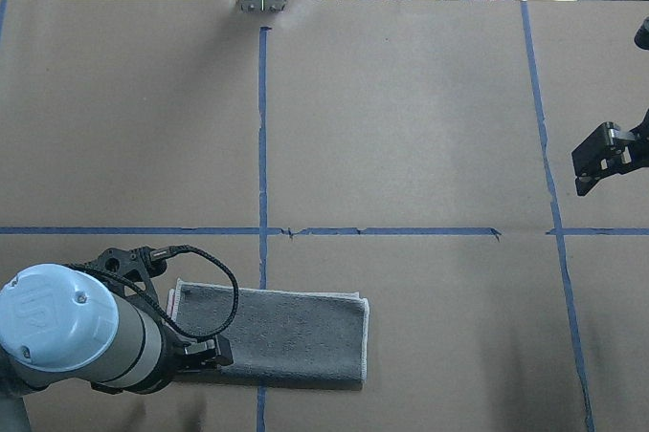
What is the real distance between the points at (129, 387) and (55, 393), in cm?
24.4
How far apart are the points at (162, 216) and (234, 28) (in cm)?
33.9
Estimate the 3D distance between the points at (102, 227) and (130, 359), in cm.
39.0
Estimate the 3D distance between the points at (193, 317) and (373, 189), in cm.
30.6
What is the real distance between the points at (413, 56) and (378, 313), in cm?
41.8
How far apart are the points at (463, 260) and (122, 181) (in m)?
0.478
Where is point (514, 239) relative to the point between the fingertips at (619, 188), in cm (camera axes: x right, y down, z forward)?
-6.3, 4.0, 15.3
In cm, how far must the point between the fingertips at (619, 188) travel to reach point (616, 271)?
17.5
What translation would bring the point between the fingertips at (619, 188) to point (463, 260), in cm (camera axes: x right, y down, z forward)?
-13.4, 6.9, 14.3
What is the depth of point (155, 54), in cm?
99.9
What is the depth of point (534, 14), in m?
1.032
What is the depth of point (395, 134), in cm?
95.3
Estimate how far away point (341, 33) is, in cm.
102.1
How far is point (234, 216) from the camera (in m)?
0.903
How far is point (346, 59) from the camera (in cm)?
99.6
